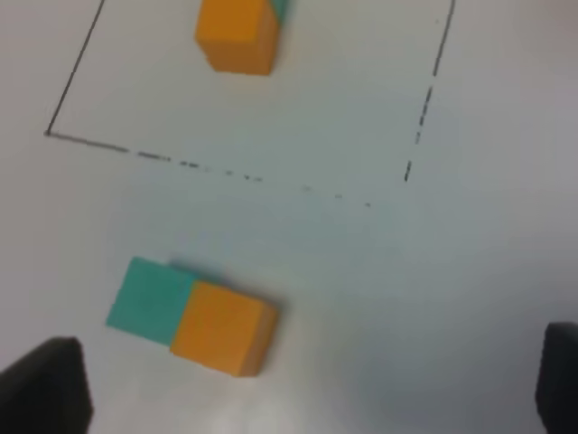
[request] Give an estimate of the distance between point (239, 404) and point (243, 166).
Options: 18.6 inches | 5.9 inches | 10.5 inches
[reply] 5.9 inches
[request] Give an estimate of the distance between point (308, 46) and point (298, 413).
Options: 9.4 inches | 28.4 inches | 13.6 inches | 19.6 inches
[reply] 9.4 inches
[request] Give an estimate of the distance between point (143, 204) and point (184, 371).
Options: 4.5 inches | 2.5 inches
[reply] 4.5 inches
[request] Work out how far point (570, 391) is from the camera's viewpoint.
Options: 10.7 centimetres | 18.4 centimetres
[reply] 10.7 centimetres
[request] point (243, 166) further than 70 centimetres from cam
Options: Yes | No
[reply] No
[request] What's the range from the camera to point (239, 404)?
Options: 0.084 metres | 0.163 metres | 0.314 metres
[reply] 0.314 metres
